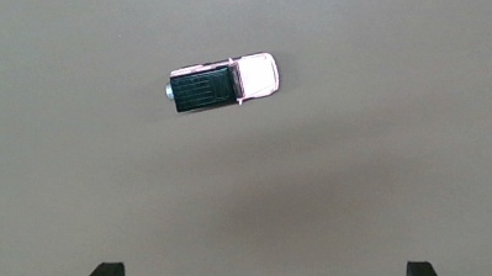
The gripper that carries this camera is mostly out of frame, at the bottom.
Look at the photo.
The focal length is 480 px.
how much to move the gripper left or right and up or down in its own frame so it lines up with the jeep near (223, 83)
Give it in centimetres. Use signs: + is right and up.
(-7.6, 3.6)
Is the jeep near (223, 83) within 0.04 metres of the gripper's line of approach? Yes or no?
No
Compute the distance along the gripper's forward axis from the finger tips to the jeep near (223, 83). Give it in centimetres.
39.7
